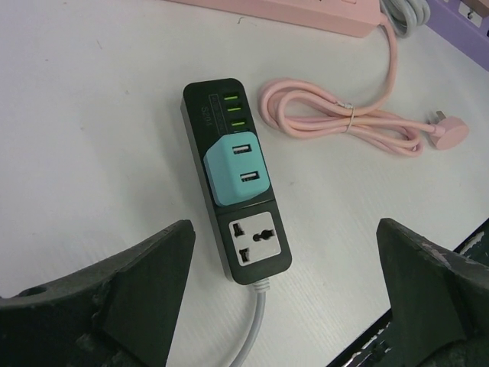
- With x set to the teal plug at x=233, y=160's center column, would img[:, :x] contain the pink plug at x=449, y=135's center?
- No.
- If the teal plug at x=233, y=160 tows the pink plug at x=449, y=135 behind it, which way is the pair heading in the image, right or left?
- Left.
